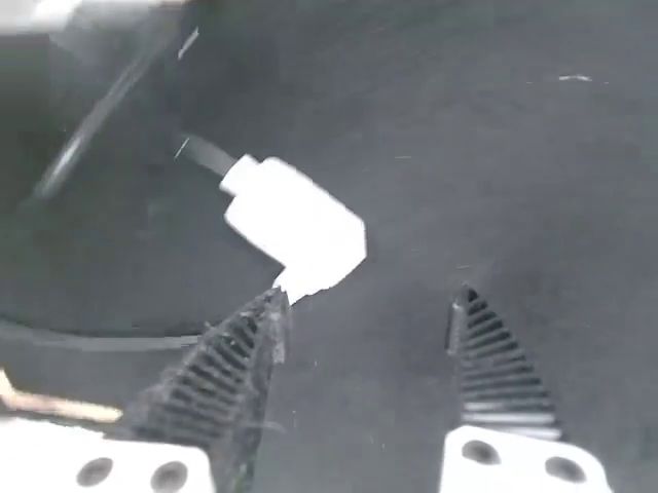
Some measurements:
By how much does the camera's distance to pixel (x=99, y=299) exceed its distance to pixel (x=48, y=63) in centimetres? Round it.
Approx. 3 centimeters.
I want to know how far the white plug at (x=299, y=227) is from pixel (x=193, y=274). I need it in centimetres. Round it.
Approx. 5 centimeters.
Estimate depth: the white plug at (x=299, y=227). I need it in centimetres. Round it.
Approx. 19 centimeters.
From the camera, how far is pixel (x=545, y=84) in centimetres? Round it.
Approx. 18 centimeters.
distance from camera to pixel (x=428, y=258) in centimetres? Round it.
Approx. 20 centimeters.
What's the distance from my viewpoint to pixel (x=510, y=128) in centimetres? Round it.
Approx. 18 centimeters.
